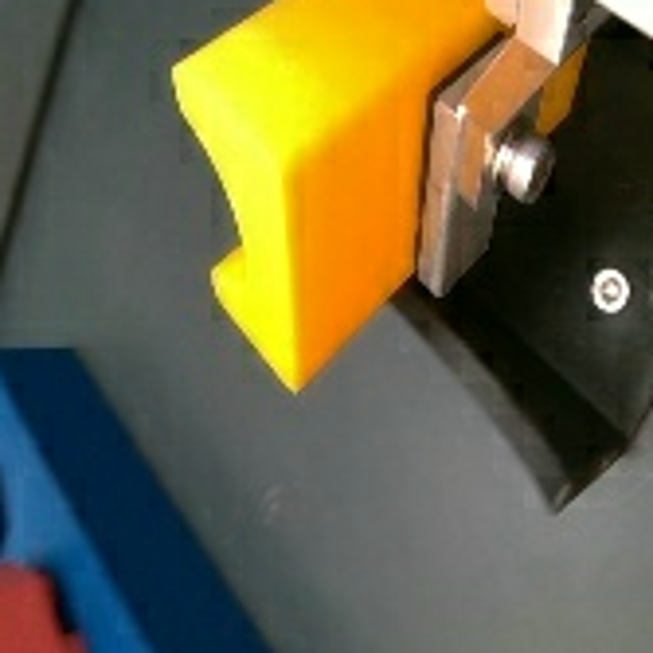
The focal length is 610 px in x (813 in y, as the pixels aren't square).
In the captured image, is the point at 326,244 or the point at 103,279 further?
the point at 103,279

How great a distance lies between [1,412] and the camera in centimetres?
29.5

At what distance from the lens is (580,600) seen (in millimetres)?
189

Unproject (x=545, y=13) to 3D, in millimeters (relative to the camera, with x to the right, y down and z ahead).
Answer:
(36, -39, 100)

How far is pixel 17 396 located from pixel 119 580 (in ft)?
0.312

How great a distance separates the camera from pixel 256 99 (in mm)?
103

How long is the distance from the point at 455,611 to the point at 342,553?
1.93 inches

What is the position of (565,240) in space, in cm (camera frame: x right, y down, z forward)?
(7.4, -2.0, 18.7)

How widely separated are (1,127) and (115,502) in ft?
0.627

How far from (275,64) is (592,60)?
0.121m

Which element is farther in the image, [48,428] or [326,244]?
[48,428]

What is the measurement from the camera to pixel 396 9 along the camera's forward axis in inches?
4.51

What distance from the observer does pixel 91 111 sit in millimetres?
343

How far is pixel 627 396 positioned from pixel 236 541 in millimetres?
171

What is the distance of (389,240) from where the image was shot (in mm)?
128

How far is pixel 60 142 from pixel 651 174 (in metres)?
0.314

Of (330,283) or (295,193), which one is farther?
(330,283)

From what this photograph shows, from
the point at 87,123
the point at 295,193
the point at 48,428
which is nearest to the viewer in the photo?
the point at 295,193

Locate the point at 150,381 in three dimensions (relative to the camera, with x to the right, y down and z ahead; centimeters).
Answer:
(-8.7, 2.0, 31.0)

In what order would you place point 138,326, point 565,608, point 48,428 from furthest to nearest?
point 138,326, point 48,428, point 565,608

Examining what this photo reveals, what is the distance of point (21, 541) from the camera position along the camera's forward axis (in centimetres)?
28.4

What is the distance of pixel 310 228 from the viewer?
0.354ft

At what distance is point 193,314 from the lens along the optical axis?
293 mm
